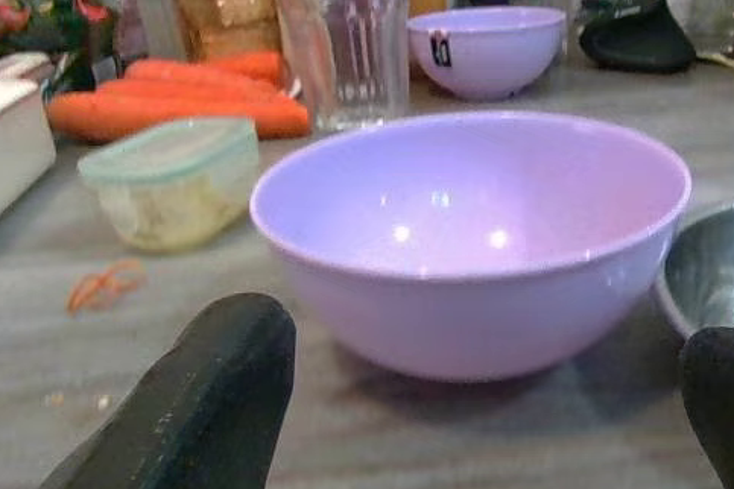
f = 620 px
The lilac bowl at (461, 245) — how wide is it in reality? 11.2 cm.
